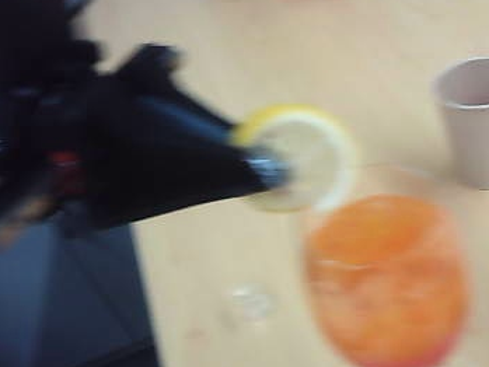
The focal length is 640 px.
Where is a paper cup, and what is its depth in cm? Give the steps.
Location: (481, 90)
Opposite edges: (480, 58), (480, 188)
Span in pixels = 188 - 58 = 130 px
Physical span ≈ 10.9 cm
Distance from the camera = focal length * physical span / span in pixels = 640 * 10.9 / 130 = 53.7 cm
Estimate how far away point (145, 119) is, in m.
0.261
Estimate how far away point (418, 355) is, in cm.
27.3
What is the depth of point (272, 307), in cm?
50.7
